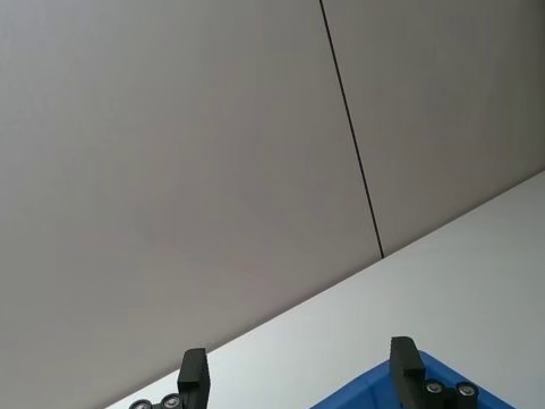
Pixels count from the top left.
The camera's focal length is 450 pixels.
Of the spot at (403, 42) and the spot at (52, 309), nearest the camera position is the spot at (52, 309).
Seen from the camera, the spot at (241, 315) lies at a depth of 56 cm.
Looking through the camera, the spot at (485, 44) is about 67 cm away.
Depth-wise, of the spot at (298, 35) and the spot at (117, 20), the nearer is the spot at (117, 20).
